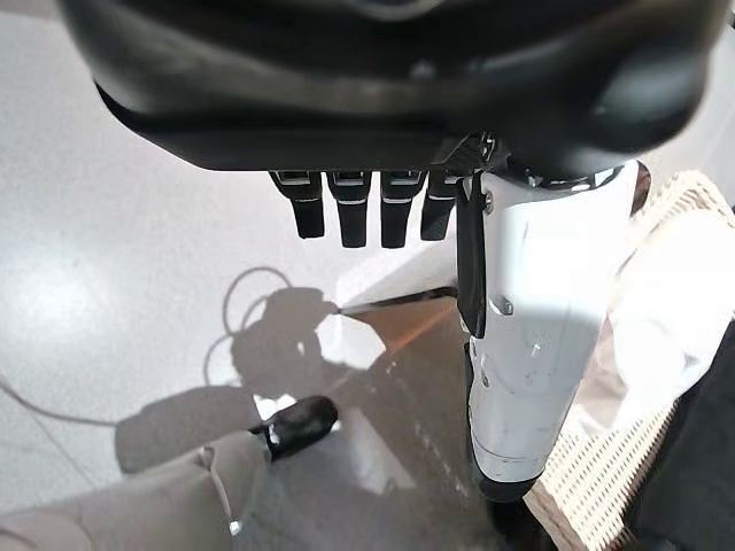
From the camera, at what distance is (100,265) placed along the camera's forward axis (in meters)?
0.542

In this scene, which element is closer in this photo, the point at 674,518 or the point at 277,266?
the point at 674,518

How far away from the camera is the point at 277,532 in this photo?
20.38 inches

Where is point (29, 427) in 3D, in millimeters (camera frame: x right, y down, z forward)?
(-438, 200, 473)

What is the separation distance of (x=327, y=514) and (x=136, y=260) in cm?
46.4

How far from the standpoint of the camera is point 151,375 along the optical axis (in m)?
0.519

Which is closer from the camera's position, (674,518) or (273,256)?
(674,518)

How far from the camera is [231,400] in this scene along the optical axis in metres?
0.538

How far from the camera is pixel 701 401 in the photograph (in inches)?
13.92

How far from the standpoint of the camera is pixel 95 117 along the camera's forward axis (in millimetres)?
613

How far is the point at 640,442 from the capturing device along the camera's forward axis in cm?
33.9

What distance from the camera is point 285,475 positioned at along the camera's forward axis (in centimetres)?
53.6

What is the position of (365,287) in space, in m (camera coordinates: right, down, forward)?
(-0.018, 0.030, 0.639)

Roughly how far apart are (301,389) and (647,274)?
0.461 m

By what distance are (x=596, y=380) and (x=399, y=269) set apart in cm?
39.2

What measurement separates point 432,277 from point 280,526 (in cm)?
44.0

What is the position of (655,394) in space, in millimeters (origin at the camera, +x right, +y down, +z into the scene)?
(208, 93, 279)

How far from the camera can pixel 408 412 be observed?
1.956 ft

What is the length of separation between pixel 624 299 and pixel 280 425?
453mm

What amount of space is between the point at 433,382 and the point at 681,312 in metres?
0.393

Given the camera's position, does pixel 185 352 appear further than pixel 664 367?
Yes
